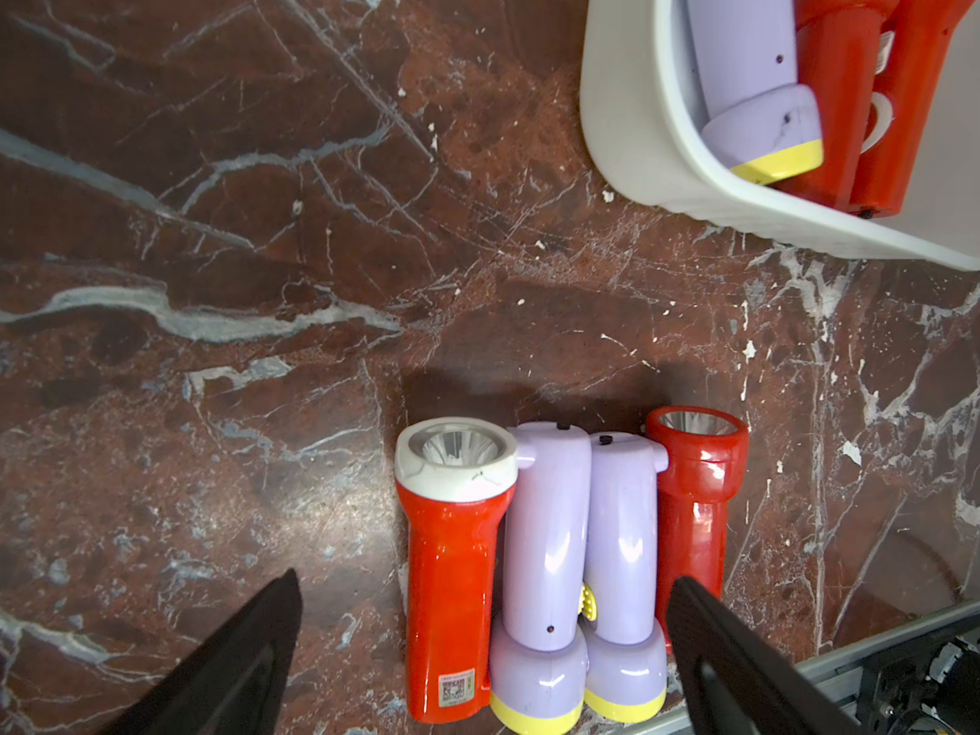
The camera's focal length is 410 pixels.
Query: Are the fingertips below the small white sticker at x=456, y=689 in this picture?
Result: no
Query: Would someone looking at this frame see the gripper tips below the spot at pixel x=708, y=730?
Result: no
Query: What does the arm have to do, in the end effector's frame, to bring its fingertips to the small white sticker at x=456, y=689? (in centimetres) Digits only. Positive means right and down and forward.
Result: (-1.1, 10.3, 3.4)
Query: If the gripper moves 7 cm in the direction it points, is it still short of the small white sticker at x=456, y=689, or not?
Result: no
